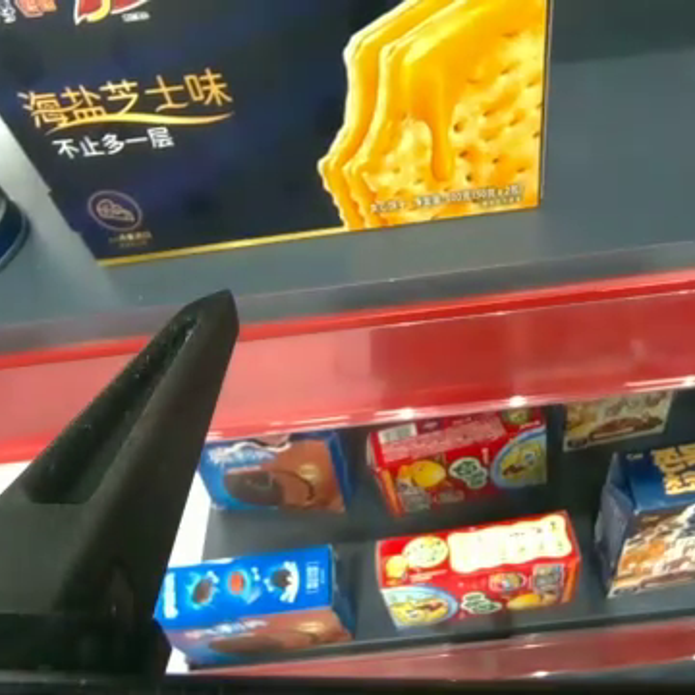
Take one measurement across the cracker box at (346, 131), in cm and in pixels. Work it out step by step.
Real size ~ 16.0 cm
Edge pixels: (12, 131), (541, 131)
Apparent size = 541 - 12 = 529 px
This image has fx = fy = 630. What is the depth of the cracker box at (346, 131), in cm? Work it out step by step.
Distance from the camera = focal length * real size / apparent size = 630 * 16.0 / 529 = 19.1 cm
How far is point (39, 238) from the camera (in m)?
0.238
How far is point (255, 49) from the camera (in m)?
0.173
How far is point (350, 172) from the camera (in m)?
0.207
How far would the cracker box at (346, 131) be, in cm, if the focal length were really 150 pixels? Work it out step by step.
Distance from the camera = focal length * real size / apparent size = 150 * 16.0 / 529 = 4.5 cm
